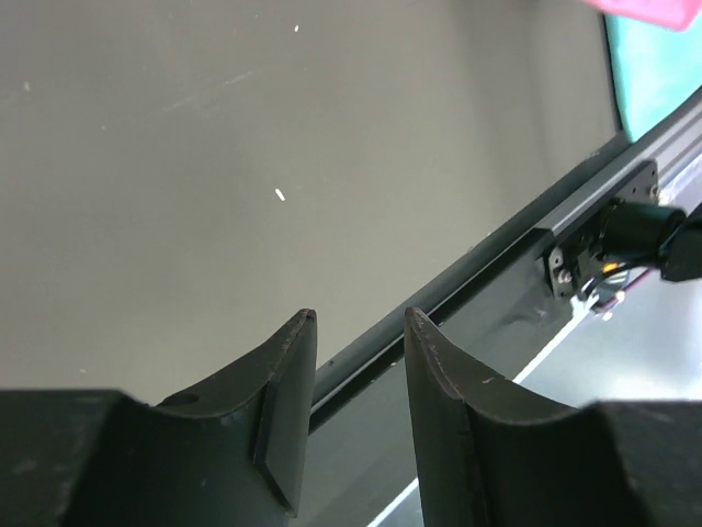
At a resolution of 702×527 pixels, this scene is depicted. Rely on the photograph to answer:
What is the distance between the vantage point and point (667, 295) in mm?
594

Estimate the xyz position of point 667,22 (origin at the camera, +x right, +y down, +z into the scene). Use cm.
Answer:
(20.3, -15.7, 27.6)

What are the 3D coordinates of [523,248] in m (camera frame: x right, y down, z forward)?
(0.153, -0.014, 0.392)

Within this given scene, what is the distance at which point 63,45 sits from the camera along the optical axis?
0.18m

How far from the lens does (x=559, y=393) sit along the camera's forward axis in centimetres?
48.9

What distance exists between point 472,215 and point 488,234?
28 millimetres

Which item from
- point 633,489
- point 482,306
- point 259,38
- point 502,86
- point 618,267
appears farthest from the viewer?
point 618,267

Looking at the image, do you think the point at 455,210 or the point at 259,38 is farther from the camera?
the point at 455,210

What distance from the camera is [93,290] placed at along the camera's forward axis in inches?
8.17

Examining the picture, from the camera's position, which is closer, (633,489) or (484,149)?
(633,489)

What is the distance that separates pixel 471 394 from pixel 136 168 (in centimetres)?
19.3

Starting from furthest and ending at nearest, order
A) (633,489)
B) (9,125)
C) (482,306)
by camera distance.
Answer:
(482,306)
(9,125)
(633,489)

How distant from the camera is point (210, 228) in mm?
231

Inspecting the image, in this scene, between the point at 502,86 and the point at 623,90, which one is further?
the point at 623,90

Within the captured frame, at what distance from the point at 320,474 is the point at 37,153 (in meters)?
0.27

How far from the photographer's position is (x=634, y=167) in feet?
1.51

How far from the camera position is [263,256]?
252 mm

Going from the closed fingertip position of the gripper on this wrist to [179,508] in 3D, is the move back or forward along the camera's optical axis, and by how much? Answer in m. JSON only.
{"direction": "back", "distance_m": 0.100}

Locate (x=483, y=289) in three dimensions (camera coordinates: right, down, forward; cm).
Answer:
(10.9, 2.2, 36.9)

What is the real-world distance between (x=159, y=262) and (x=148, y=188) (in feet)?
0.13

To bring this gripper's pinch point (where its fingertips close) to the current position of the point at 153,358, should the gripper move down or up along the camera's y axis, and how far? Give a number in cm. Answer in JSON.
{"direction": "down", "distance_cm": 3.2}

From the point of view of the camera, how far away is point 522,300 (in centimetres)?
40.3

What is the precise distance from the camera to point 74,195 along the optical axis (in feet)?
0.64

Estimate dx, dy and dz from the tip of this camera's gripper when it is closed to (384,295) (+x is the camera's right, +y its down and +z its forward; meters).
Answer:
(0.019, 0.004, 0.163)

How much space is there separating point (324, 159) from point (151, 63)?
0.10m

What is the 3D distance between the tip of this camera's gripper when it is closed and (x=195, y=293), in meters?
0.12

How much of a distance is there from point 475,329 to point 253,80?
0.875 ft
